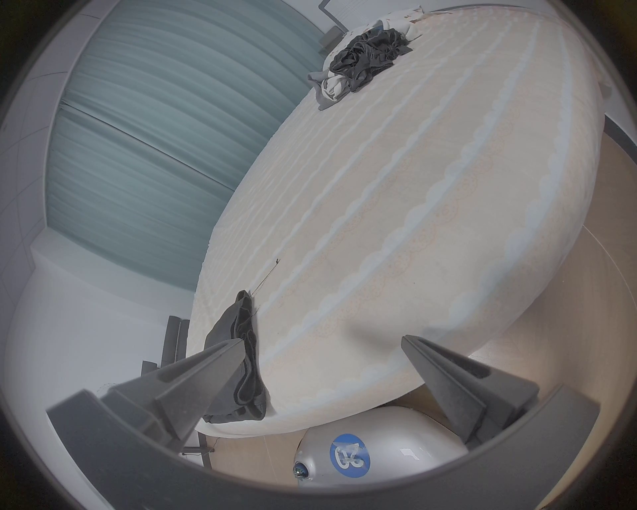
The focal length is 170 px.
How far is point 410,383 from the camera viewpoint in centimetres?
10.4

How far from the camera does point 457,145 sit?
0.120m

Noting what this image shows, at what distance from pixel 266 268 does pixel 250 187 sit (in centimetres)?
60.1

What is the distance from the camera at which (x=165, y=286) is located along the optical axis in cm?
187.7

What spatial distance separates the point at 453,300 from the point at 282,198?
363 mm

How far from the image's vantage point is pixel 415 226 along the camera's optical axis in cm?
13.3

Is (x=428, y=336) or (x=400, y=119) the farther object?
(x=400, y=119)

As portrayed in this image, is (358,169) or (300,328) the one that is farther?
(358,169)

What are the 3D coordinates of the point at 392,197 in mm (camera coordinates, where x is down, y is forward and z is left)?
(-60, 161, -76)

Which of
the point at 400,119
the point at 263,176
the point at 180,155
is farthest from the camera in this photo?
the point at 180,155

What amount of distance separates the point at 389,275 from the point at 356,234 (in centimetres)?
6.1

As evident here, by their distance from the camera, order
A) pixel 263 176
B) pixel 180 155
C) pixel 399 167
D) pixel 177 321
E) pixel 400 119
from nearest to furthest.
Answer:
pixel 399 167 < pixel 400 119 < pixel 263 176 < pixel 180 155 < pixel 177 321

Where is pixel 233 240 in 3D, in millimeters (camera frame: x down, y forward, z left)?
(-55, 589, 311)

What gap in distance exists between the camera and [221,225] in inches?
41.38

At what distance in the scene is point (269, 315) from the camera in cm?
23.9

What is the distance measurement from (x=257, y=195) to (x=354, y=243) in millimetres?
501

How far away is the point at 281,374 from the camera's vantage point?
0.584ft

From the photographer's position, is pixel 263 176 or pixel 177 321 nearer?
pixel 263 176

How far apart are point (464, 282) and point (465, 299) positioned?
1.2 cm

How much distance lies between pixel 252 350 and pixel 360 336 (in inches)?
7.01

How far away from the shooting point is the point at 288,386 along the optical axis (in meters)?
0.166

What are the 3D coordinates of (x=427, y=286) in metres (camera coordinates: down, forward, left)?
(0.022, 0.111, -0.080)

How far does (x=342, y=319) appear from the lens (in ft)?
0.498
